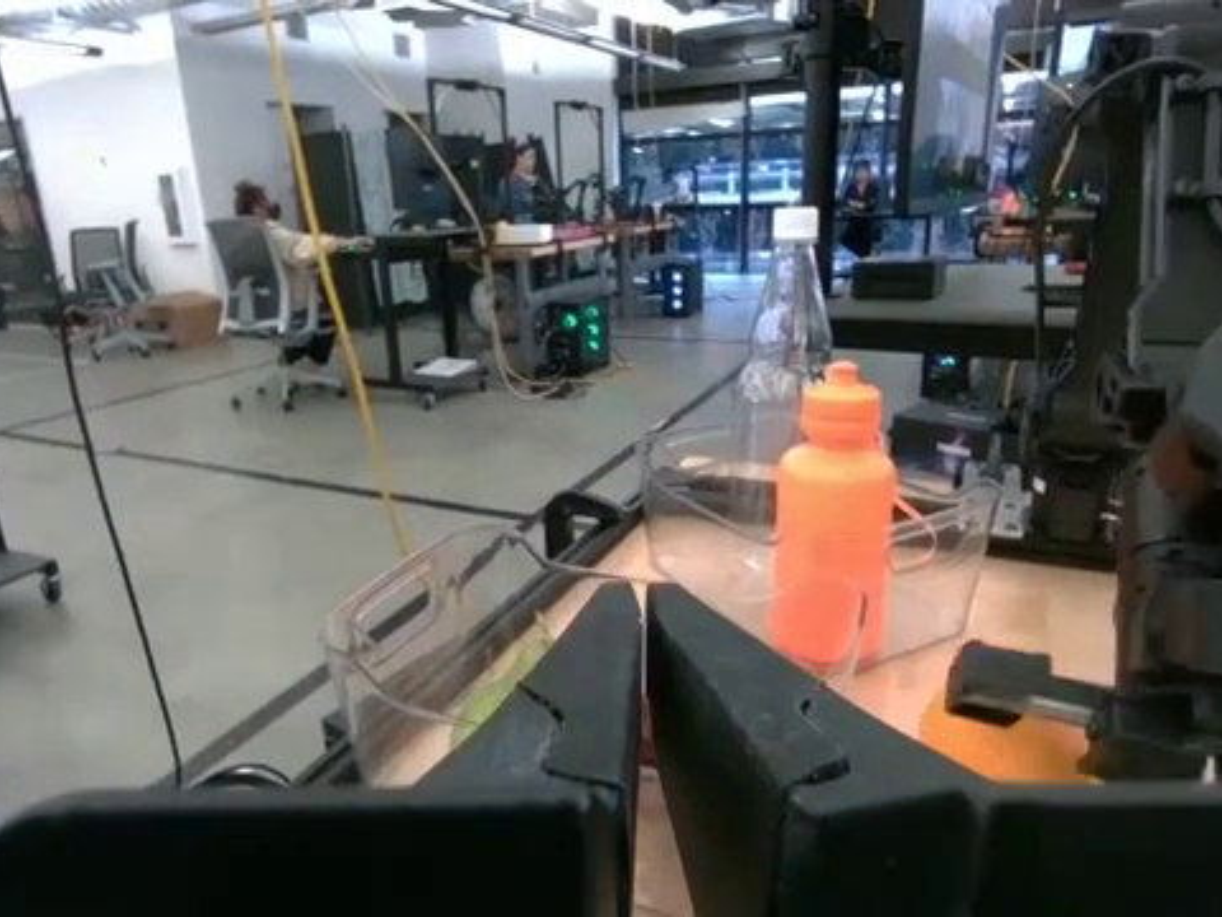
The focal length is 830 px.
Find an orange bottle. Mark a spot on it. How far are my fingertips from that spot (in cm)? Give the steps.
Where the fingertips would meet: pixel (638, 611), depth ≈ 11.0 cm
Orange bottle: pixel (836, 513), depth ≈ 50.0 cm
Ahead = object depth − fingertip depth = 50.0 − 11.0 = 39.0 cm
Right of the fingertips ≈ 15.6 cm
Down from the fingertips ≈ 0.9 cm
Straight-line distance = √(ahead² + right² + down²) = √(39.0² + 15.6² + 0.9²) = 42.0 cm
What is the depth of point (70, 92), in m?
5.682
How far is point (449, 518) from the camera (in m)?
2.983
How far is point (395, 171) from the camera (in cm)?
459.9
